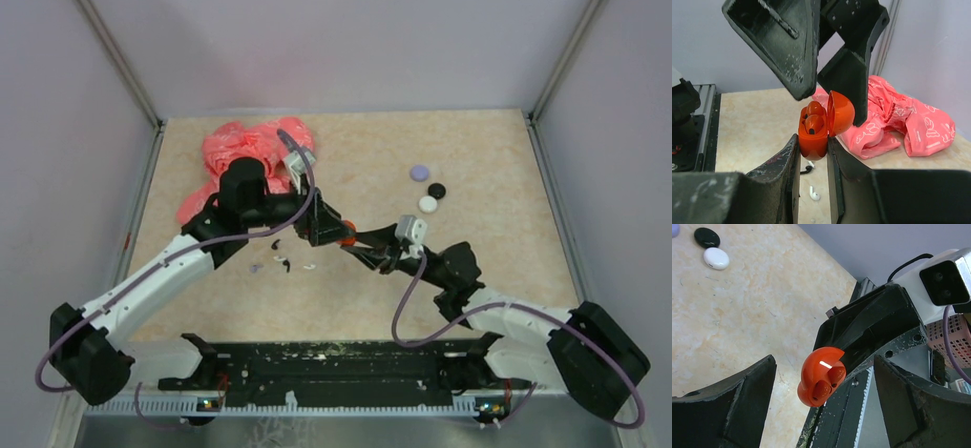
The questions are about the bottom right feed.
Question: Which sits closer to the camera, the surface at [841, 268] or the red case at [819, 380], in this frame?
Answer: The red case at [819, 380] is nearer.

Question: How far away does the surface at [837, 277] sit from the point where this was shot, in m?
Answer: Roughly 0.641 metres.

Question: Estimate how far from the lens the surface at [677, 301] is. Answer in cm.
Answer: Roughly 33.5 centimetres.

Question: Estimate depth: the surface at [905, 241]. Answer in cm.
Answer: Approximately 59.8 centimetres.

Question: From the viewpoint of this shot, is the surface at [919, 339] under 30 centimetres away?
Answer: yes

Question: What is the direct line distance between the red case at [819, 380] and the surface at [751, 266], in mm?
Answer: About 414 millimetres apart.

